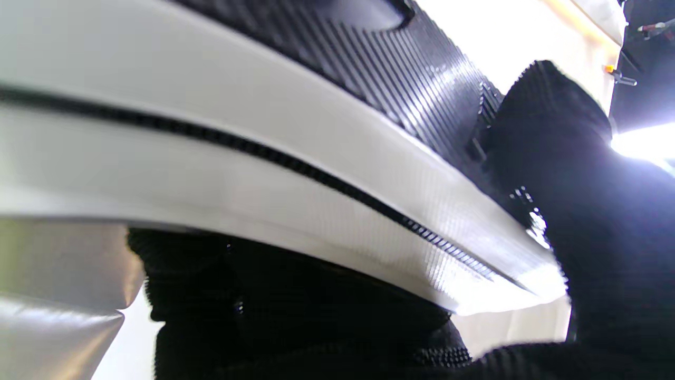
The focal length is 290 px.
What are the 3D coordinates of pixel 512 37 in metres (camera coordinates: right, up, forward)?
(0.416, 0.372, 0.709)

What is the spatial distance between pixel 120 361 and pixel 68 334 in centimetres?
7.8

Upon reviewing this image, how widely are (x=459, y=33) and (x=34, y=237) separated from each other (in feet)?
2.74

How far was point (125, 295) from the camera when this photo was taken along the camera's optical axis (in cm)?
42.9

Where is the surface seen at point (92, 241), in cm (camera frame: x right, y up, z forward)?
(-36.7, -7.9, 41.3)

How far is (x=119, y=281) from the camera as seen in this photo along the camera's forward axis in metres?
0.43

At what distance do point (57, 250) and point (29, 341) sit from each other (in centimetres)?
12.3

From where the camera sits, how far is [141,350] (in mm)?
426

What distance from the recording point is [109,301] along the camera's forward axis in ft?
1.38

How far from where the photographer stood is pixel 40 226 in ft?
1.28

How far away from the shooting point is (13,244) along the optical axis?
379 millimetres

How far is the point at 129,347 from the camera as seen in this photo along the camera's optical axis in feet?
1.38

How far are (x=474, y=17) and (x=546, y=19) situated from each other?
0.921 feet

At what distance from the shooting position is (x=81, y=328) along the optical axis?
15.87 inches

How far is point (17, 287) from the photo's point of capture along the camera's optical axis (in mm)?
379

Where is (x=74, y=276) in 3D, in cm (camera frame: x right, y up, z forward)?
(-38.4, -12.6, 40.4)

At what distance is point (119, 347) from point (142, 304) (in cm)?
6.2
